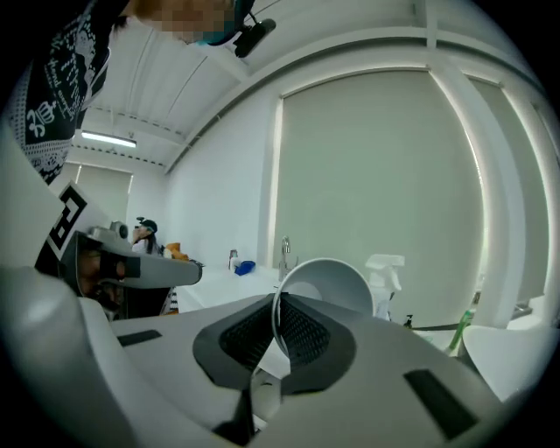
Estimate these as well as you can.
Q1. I'd like the distance from the camera to the spot at pixel [380, 141]. Reply in plain English.
A1. The depth of the spot at pixel [380, 141] is 65.4 cm.

Q2. I'd like the distance from the camera to the spot at pixel [220, 218]. Reply in plain English.
A2. The depth of the spot at pixel [220, 218] is 120.6 cm.

Q3. I'd like the distance from the camera to the spot at pixel [247, 116]. Reply in plain English.
A3. The depth of the spot at pixel [247, 116] is 114.0 cm.

